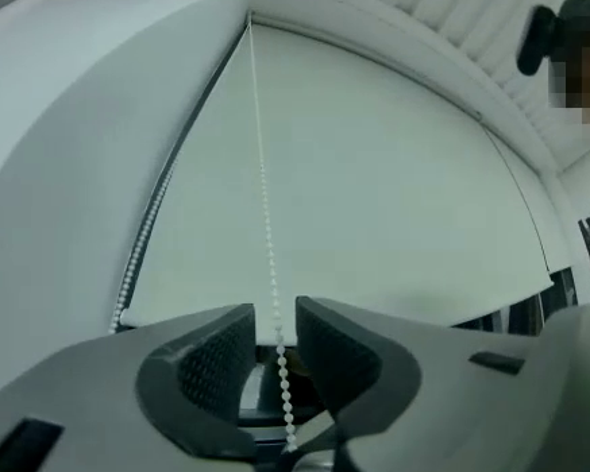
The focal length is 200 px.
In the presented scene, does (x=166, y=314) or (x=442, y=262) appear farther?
(x=442, y=262)

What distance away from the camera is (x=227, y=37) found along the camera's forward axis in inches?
16.65

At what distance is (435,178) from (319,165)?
364mm

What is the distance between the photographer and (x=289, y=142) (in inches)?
14.98

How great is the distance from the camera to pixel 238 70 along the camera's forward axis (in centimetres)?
43.1

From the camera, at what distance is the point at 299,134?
39.8 centimetres

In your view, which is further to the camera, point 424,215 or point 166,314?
point 424,215

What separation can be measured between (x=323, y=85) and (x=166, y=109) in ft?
1.54

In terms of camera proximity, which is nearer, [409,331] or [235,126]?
[409,331]

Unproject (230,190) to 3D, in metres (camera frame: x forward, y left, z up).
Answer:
(0.305, 0.102, 0.071)

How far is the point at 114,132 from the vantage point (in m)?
0.15

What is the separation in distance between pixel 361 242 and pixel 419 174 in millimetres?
298

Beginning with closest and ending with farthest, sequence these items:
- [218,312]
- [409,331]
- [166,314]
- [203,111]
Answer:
[409,331]
[218,312]
[166,314]
[203,111]

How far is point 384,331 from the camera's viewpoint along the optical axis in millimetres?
70

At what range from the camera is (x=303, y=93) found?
466 millimetres

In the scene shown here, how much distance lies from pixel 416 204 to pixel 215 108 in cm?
49.4

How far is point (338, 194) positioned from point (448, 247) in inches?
11.66

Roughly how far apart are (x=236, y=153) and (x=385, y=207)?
307mm

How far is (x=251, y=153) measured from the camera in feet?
1.12

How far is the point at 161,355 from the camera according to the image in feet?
0.18

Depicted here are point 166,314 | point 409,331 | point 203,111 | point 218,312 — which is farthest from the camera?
point 203,111

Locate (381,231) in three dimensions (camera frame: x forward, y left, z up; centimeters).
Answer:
(37.2, -16.1, 0.6)

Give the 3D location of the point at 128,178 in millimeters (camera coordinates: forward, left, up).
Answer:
(204, 213, 69)
